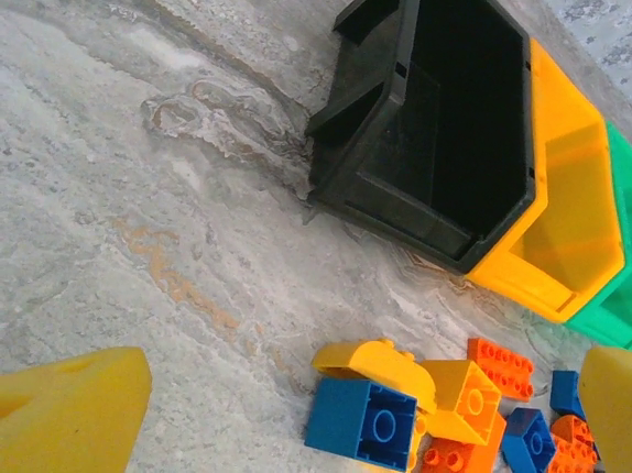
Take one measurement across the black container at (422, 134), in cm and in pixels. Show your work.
True size ~ 14.2 cm
Edges: (339, 55), (532, 150)
Size in pixels = sqrt((532 - 339)**2 + (150 - 55)**2) = 215 px
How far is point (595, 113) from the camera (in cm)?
36.9
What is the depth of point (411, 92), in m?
0.335
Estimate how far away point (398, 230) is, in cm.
24.1
